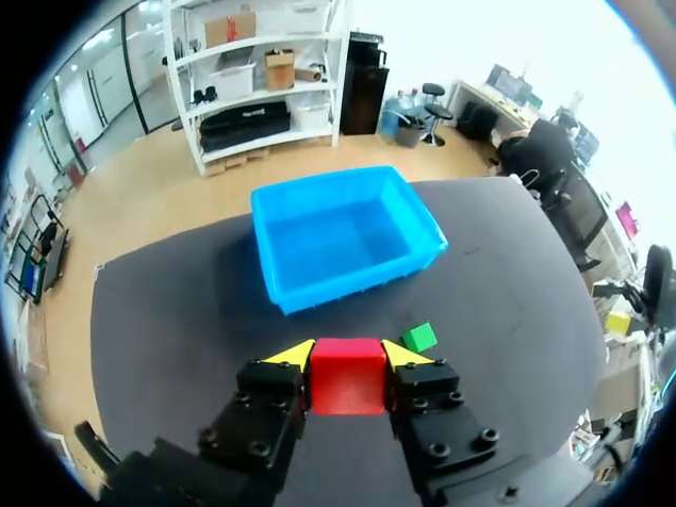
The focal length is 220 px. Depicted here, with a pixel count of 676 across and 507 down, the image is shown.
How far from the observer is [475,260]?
343 mm

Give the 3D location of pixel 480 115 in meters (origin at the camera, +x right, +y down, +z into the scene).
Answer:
(1.599, -1.594, 1.809)

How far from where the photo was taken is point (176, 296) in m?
0.274

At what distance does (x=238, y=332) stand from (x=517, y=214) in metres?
0.647

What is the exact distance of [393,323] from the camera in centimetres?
27.9

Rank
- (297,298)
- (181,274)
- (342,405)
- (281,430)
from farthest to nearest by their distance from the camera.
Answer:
(181,274), (297,298), (342,405), (281,430)

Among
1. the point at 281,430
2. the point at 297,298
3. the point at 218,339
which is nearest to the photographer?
the point at 281,430

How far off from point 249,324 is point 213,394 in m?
0.111

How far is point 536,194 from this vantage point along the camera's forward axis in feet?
3.679

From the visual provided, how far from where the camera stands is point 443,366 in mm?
75

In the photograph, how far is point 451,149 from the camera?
1932mm

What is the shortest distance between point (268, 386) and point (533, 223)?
66.9cm

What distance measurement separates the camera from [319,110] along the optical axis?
1430 mm

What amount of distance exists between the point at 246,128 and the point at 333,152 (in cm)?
71.3

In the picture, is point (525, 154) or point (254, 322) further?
point (525, 154)

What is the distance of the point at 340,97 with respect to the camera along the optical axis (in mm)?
1370

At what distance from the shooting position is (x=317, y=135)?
1591mm

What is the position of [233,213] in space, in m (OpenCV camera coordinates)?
(-0.646, -0.248, 1.267)

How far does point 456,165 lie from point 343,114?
1.125 m

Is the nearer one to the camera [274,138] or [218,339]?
[218,339]

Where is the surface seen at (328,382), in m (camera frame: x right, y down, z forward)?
(-0.005, 0.056, 0.086)

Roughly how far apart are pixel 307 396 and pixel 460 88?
2.877 m

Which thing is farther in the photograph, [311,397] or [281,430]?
[311,397]
